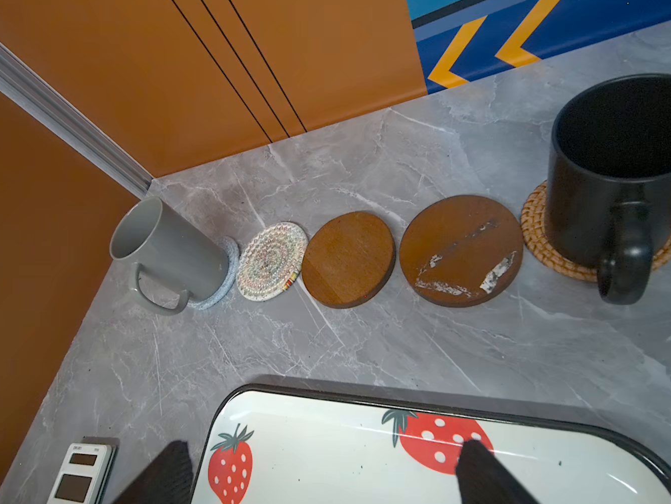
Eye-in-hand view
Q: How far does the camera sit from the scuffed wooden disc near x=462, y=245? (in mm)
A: 314 mm.
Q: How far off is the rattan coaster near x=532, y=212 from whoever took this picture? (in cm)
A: 30.5 cm.
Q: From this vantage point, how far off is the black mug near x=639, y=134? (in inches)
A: 9.1 in.
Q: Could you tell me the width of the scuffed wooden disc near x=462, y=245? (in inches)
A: 4.2 in.
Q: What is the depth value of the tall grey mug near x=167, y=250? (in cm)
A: 37.7 cm.
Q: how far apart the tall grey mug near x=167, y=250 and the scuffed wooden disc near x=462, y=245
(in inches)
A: 12.2 in.
